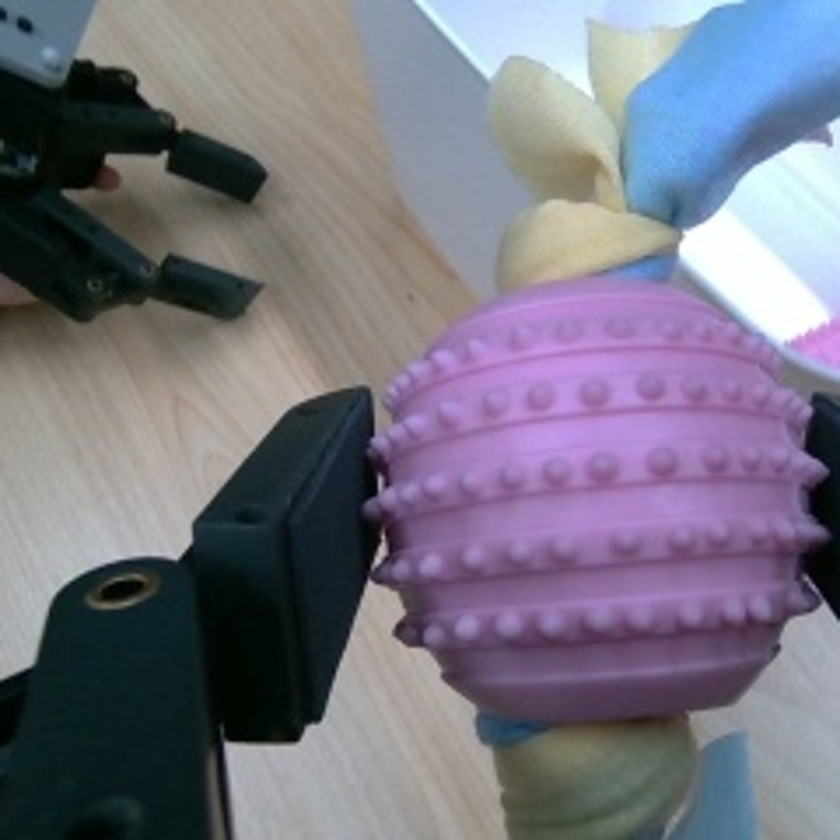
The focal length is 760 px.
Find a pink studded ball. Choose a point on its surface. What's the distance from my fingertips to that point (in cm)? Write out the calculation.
Where the fingertips would meet: at (586, 478), depth ≈ 11.2 cm
Pink studded ball: at (596, 470), depth ≈ 7.6 cm
Forward = object depth - fingertip depth = 7.6 - 11.2 = -3.6 cm
Right of the fingertips ≈ -0.2 cm
Down from the fingertips ≈ -0.3 cm
Straight-line distance = √(forward² + right² + down²) = √((-3.6)² + (-0.2)² + (-0.3)²) = 3.6 cm
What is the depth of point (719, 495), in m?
0.079
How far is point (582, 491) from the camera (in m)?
0.077
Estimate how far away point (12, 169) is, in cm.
26.5
